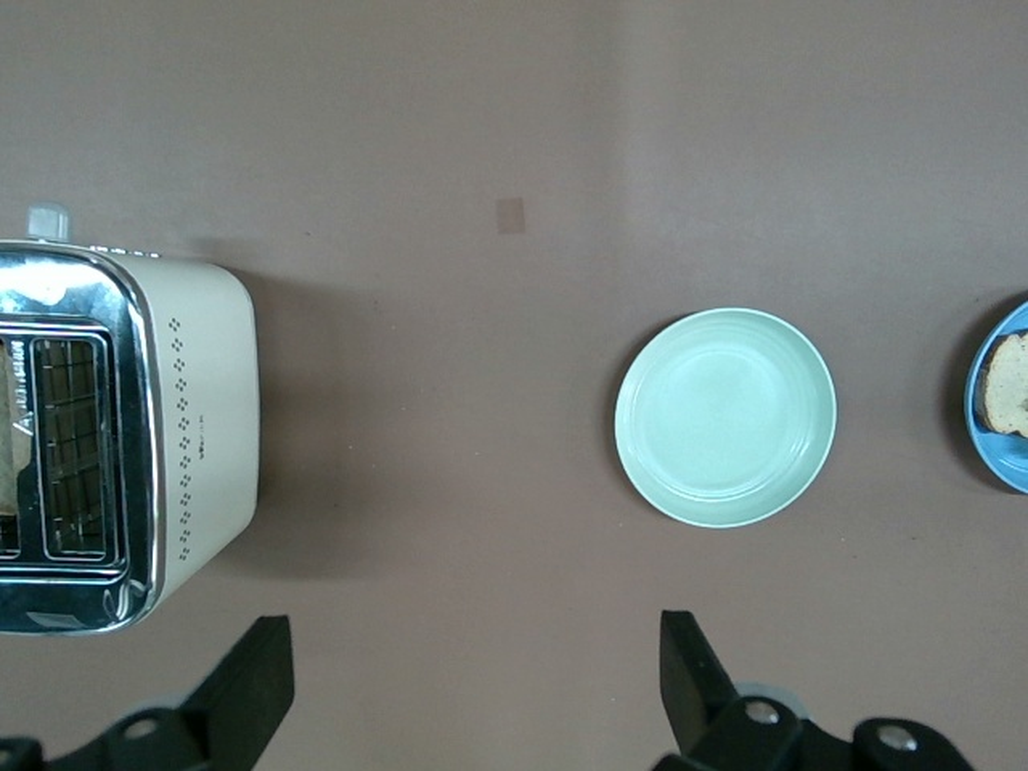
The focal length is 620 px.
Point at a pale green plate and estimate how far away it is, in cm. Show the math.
Position in the image: (726, 400)
Opposite edges: (615, 417), (836, 417)
Size in the image = 836 - 615 = 221 px
True size ≈ 19.8 cm
Distance from the camera = focal length · true size / size in the image = 620 · 19.8 / 221 = 55.5 cm
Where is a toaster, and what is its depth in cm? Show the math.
Position in the image: (130, 408)
Opposite edges: (129, 252), (129, 624)
Size in the image = 624 - 252 = 372 px
True size ≈ 23.8 cm
Distance from the camera = focal length · true size / size in the image = 620 · 23.8 / 372 = 39.7 cm
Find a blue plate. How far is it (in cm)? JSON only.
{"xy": [1004, 450], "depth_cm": 57.4}
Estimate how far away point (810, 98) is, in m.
0.533
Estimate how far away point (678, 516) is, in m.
0.565
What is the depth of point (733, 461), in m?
0.570
